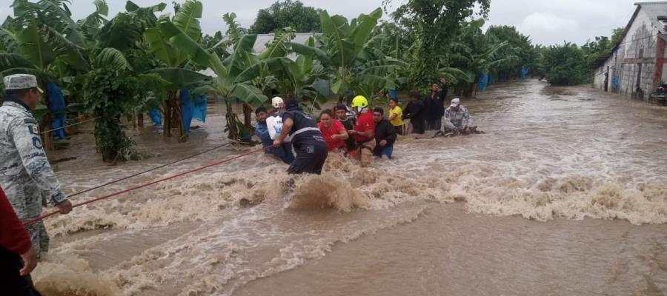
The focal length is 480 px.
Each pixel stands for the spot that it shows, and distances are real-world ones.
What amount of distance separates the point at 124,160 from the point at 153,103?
3226mm

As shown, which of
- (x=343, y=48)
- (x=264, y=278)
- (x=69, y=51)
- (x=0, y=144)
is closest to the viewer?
(x=0, y=144)

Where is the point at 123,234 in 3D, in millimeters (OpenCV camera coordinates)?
(-2608, 1081, 5934)

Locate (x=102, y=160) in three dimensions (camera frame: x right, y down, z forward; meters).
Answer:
(-5.10, 0.29, 10.56)

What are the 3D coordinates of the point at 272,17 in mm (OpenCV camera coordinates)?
(-5021, -10742, 39250)

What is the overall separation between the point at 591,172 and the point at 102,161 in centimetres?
983

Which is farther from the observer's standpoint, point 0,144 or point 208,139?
point 208,139

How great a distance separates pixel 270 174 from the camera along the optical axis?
880cm

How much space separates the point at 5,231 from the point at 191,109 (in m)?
11.2

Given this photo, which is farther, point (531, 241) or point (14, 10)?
point (14, 10)

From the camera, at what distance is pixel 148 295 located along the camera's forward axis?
168 inches

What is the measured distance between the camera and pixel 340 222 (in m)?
6.19

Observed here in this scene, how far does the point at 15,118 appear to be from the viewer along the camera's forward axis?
3725 millimetres

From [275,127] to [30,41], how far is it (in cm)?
525

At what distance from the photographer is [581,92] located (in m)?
30.7

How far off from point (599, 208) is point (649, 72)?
1865 cm

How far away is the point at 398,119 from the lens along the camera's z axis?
12.0 m

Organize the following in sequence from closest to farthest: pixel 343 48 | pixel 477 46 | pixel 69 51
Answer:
1. pixel 69 51
2. pixel 343 48
3. pixel 477 46

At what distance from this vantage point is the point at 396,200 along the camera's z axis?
7.11m

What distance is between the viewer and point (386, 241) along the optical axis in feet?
18.0

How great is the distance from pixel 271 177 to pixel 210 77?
4.52 meters

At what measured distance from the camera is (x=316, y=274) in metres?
4.69

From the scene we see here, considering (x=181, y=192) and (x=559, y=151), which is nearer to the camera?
(x=181, y=192)
